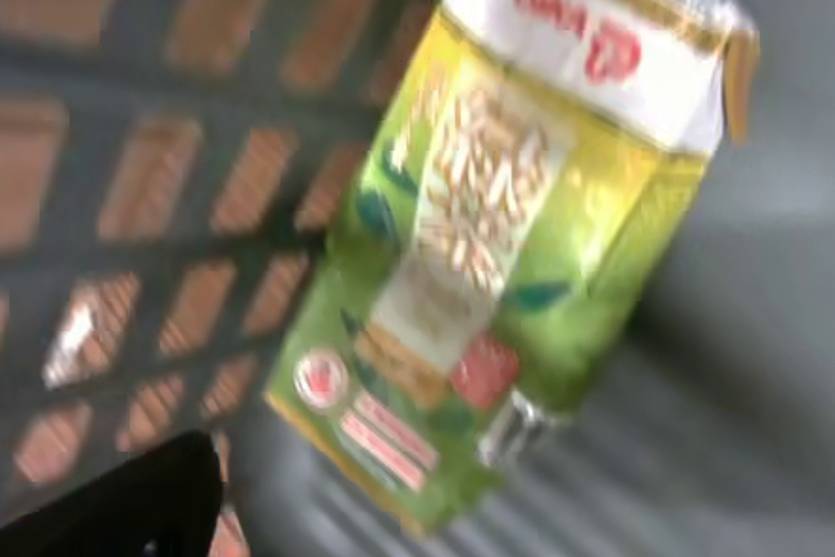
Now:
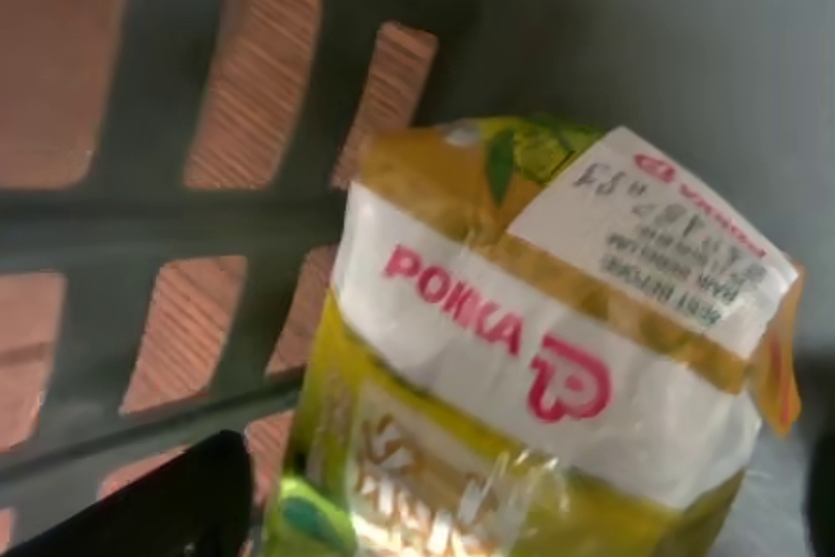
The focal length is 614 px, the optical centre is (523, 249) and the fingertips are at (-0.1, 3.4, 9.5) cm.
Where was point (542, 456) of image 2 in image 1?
[588, 106]
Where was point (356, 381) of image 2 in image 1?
[454, 68]
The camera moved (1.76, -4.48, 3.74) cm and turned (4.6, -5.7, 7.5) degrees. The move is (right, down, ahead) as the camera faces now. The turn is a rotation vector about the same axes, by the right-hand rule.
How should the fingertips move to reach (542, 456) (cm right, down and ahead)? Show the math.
In image 1: (588, 106)
Lens distortion: small
Without the rotation = (588, 106) rotated by (-4.6, 5.7, -7.5) degrees = (633, 144)
Disparity in y = 144 - 456 = -312 px
Pixels from centre = 144 - 249 = -105 px
Depth = (focal length × move down - pixels from centre × move ahead) / disparity = (614 × (-4.48) - (-105) × 3.74) / (-312) = (-2750.72 - (-392.7)) / (-312) = -2358.02 / (-312) = 7.6 cm
Right of the camera = (x - centre x) × depth / focal length = (542 - 523) × 7.6 / 614 = 0.2 cm
Down from the camera = (y - centre y) × depth / focal length = (456 - 249) × 7.6 / 614 = 2.6 cm
From the fingertips = (right, down, depth) - fingertips = (0.2, 2.6, 7.6) - (-0.1, 3.4, 9.5) = (0.3, -0.8, -1.9) cm
Would closing now pinch that exact spot? maybe
